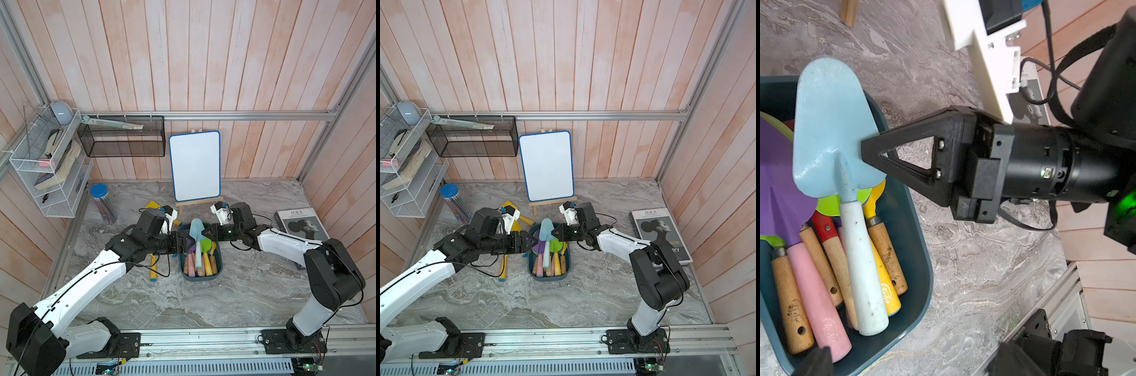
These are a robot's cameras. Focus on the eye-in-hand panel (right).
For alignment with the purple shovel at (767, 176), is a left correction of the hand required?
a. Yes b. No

a. Yes

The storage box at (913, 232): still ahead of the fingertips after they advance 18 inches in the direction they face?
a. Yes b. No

b. No

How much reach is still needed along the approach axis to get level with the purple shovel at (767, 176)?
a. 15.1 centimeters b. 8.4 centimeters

a. 15.1 centimeters

